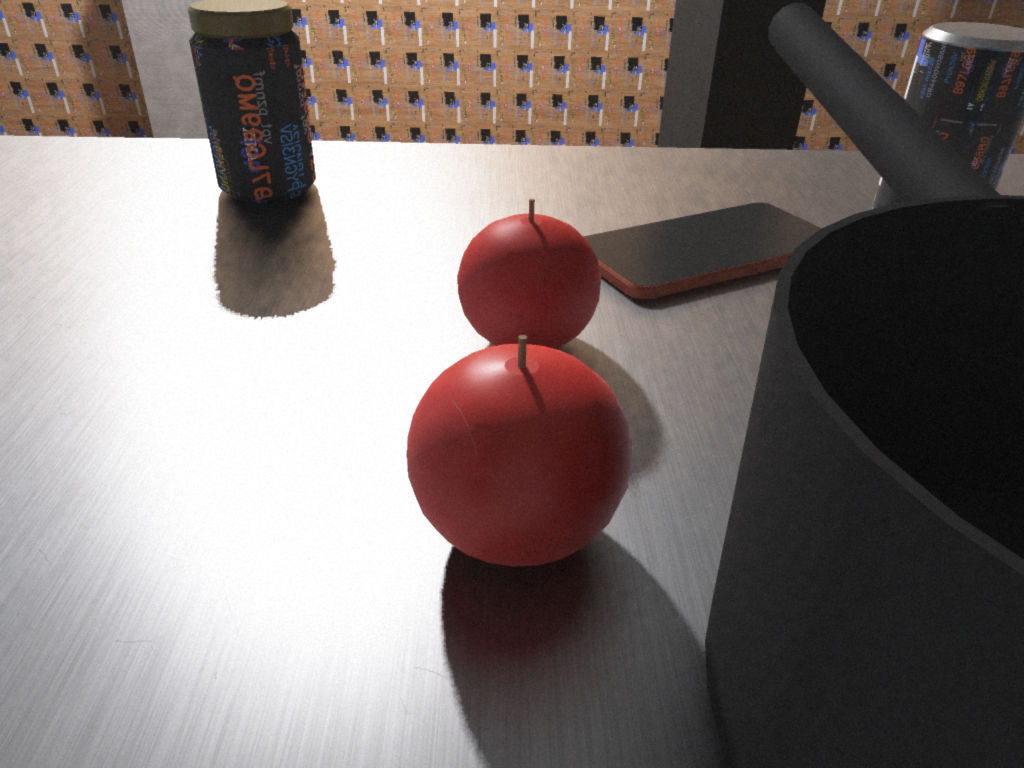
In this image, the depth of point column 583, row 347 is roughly 37.9 cm.
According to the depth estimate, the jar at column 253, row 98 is 48.6 cm from the camera.
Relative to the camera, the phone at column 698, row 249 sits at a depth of 45.9 cm.
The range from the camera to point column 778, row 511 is 16.2 cm.
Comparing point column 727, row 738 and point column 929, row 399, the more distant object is point column 929, row 399.
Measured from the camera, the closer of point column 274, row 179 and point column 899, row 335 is point column 899, row 335.
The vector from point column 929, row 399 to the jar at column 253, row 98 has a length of 41.8 cm.
